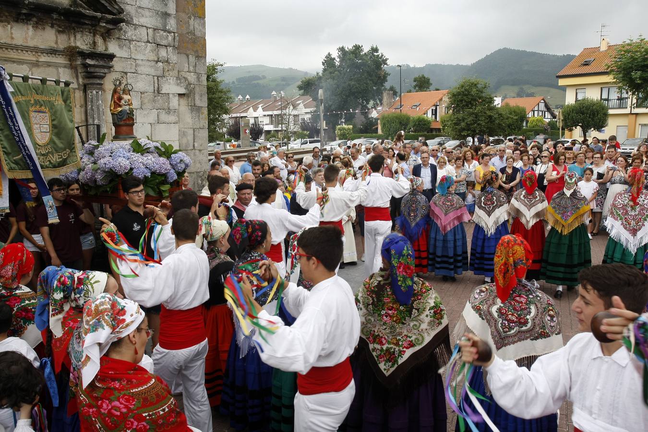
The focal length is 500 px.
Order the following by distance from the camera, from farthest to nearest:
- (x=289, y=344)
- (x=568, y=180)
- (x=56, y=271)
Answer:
1. (x=568, y=180)
2. (x=56, y=271)
3. (x=289, y=344)

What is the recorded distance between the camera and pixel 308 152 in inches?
1294

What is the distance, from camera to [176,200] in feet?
16.6

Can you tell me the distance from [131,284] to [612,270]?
9.69 feet

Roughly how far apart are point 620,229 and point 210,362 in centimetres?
626

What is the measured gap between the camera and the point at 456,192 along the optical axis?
11570 mm

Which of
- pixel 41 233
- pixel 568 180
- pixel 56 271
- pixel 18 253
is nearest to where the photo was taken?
pixel 56 271

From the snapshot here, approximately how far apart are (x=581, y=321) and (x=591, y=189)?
9.40m

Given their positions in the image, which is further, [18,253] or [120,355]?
[18,253]

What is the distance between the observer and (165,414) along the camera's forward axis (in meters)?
2.67

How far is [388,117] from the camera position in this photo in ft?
180

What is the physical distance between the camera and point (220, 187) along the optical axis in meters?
6.53

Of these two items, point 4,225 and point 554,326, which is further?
point 4,225

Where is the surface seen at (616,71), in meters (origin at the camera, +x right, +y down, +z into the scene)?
(15.04, -7.45, 25.56)

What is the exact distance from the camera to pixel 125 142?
6.85 m

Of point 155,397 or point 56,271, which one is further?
point 56,271

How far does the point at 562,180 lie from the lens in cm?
896

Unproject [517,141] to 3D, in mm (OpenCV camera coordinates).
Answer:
(7508, -2875, 19250)

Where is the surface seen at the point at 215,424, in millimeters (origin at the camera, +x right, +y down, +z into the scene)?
(-1017, 1954, 4664)

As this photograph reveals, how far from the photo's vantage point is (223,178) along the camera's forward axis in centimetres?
664

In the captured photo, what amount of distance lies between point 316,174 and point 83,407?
7.11 meters

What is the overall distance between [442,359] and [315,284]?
135 centimetres

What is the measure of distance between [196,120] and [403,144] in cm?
764
